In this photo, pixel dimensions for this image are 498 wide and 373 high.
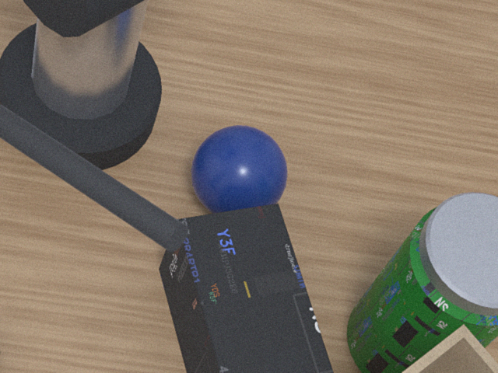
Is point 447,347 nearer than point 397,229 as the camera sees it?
Yes

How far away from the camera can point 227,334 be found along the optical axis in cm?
68.7

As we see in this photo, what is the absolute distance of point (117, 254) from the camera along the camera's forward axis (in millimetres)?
781

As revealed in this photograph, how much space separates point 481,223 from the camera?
672 mm

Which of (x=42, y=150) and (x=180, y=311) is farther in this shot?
(x=180, y=311)

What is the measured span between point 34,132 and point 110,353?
15.01 inches

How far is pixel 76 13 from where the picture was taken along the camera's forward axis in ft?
2.12

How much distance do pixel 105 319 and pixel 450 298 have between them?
0.769ft

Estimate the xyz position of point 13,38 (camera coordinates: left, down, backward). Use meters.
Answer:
(0.166, -0.105, -0.810)

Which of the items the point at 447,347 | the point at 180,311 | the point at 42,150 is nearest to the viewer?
the point at 42,150

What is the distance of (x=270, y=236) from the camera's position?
0.73m

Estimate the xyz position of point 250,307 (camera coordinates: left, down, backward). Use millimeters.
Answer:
(-1, 74, -699)

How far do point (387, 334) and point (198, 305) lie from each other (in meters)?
0.12

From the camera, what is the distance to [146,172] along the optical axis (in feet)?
2.68

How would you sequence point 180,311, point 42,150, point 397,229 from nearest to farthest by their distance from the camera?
point 42,150
point 180,311
point 397,229

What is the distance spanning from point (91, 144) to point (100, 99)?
32 mm

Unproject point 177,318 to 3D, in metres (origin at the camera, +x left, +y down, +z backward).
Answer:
(0.047, 0.087, -0.752)

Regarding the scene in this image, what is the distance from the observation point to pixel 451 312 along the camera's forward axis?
2.166 feet

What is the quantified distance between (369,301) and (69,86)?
0.24m

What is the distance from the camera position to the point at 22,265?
0.76 meters

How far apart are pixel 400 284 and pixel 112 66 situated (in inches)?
9.06

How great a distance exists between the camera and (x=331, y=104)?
0.88 meters
